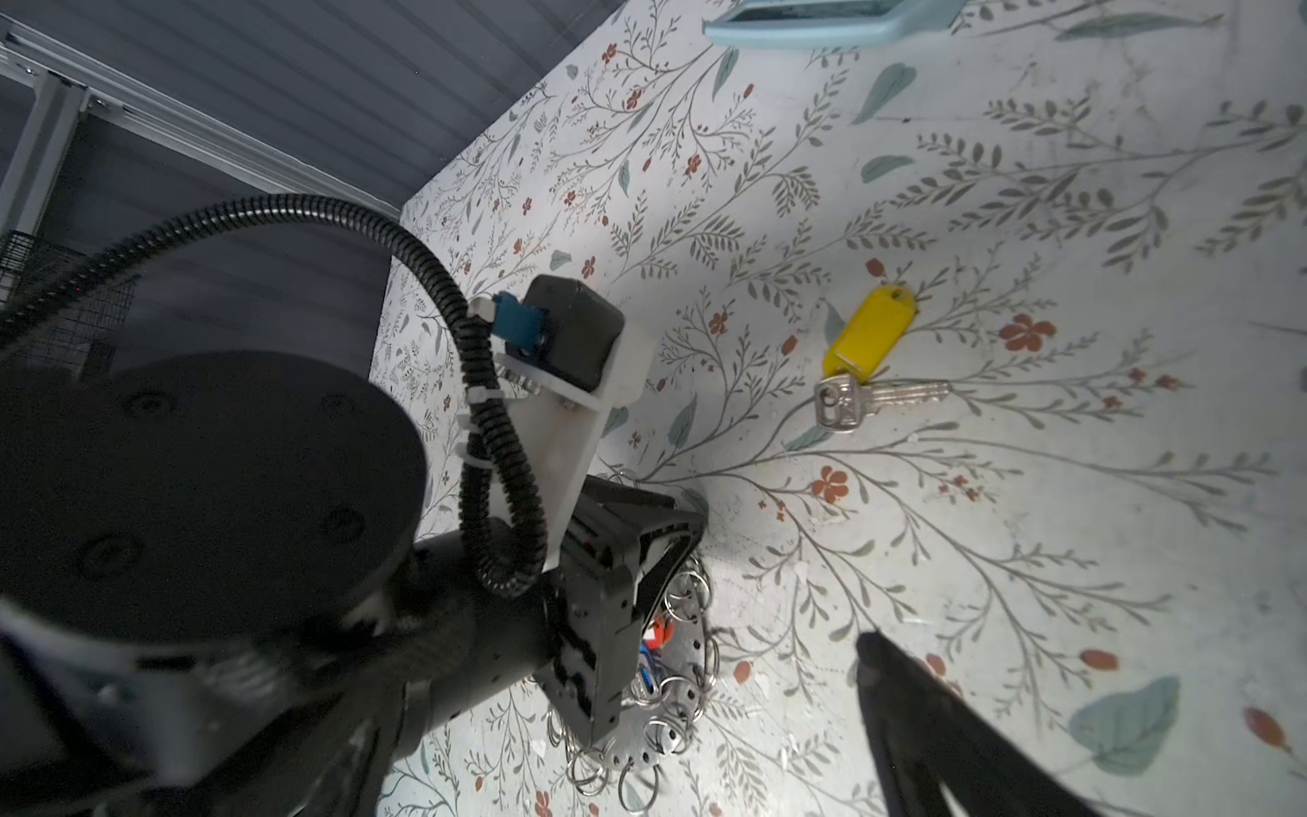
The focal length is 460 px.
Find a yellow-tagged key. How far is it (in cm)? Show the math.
Location: (878, 325)
Opposite edges: (849, 319), (889, 350)
Size in pixels = √((889 − 849)² + (350 − 319)²) = 51 px
True size ≈ 2.2 cm
Depth = focal length × true size ÷ size in pixels = 460 × 2.2 ÷ 51 = 19.8 cm
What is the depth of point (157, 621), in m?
0.064
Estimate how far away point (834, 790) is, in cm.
18.5
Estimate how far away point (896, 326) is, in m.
0.199
